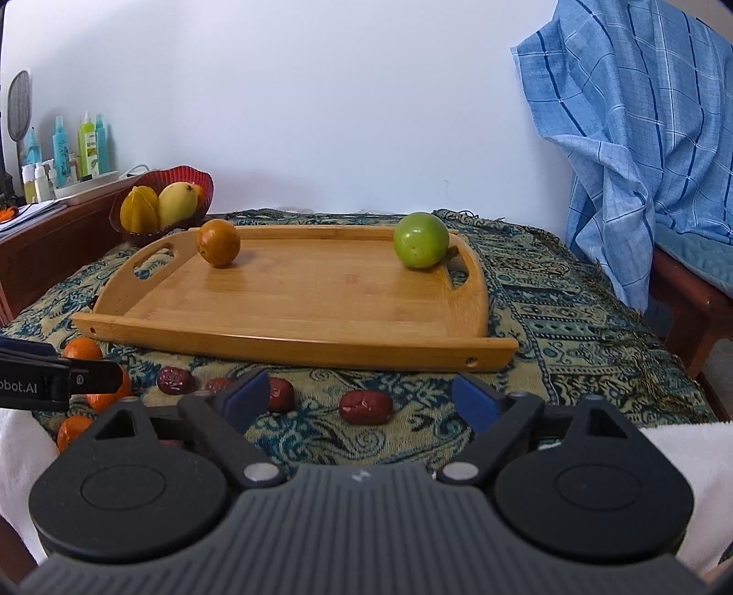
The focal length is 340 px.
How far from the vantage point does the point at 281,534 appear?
0.041 meters

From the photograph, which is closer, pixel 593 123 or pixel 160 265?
pixel 160 265

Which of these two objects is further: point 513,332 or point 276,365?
point 513,332

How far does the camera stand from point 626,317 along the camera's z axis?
29.8 cm

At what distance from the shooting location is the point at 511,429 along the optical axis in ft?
0.232

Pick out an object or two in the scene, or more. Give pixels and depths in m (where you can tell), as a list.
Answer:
- green fruit (420, 239): 0.325 m
- red bowl (161, 206): 0.499 m
- brownish orange fruit (219, 241): 0.347 m
- blue checked cloth (642, 137)
- wooden tray (298, 311): 0.283 m

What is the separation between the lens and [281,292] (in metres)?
0.313

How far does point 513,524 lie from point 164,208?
60.8cm

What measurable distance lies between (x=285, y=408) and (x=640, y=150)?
732mm

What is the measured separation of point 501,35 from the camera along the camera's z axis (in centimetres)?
52.4

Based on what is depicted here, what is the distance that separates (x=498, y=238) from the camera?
1.647 feet

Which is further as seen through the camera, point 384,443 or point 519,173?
point 519,173

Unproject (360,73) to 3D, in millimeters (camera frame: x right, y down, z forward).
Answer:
(-4, -453, 607)

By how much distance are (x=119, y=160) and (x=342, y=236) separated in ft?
2.542

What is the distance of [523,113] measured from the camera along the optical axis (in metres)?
0.600

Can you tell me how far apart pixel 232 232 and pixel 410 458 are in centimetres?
30.0

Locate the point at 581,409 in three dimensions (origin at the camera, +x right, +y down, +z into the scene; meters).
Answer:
(0.059, 0.032, 0.074)

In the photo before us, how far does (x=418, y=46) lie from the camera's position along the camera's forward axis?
567 millimetres
